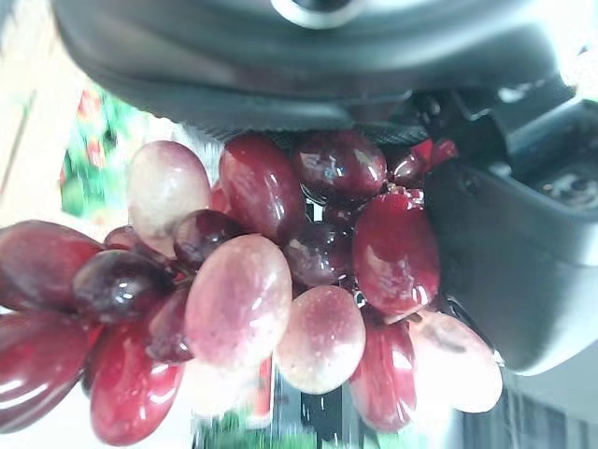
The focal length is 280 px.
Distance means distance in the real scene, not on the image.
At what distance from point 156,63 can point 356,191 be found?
0.049 meters

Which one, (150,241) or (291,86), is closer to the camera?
(291,86)

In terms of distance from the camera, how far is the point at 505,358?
67mm

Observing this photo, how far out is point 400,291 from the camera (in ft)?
0.230

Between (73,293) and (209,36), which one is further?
(73,293)

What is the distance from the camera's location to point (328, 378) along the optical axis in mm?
68

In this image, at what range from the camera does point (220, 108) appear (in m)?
0.050

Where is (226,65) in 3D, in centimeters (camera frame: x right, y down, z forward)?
(-1.3, -2.5, 4.3)

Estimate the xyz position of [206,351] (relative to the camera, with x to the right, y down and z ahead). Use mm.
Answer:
(-24, 26, 62)

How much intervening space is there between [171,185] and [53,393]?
0.056 meters

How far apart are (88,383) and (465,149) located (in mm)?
101

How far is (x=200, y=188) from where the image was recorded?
80 millimetres

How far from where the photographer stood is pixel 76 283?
0.236ft

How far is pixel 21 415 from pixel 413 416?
0.302ft

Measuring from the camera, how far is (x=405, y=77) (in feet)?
0.142

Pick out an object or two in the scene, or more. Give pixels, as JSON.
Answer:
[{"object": "red grapes", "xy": [279, 291]}]

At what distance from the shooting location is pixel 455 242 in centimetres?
6.6
